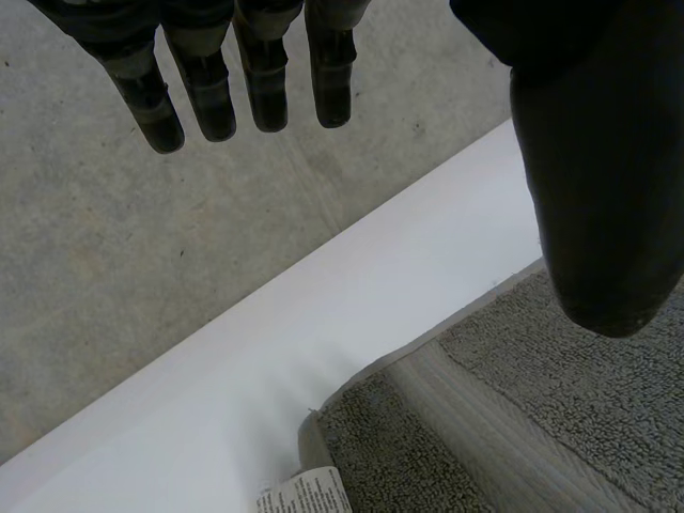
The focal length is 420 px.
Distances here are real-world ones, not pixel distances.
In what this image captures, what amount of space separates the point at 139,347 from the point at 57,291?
0.119 m

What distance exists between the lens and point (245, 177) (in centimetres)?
58.3

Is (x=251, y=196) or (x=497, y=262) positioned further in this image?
(x=251, y=196)

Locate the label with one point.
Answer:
[305,494]

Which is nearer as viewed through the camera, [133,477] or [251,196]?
[133,477]

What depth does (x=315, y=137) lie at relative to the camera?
620mm

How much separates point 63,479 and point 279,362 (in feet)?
0.756

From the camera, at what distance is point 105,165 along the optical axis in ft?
1.664

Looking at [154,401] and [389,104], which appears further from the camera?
[389,104]

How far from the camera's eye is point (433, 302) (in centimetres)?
33.5

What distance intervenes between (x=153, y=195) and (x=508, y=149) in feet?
1.683

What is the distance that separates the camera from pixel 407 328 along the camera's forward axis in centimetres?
32.0

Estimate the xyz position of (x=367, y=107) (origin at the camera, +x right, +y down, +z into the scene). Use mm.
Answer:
(37, -238, 651)

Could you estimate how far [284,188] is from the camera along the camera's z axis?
609 mm

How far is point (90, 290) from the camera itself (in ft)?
1.691

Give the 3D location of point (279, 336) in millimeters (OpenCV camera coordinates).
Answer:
(-64, 76, 422)

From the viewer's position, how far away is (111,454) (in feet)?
1.239

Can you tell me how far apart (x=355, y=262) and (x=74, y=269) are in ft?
1.120
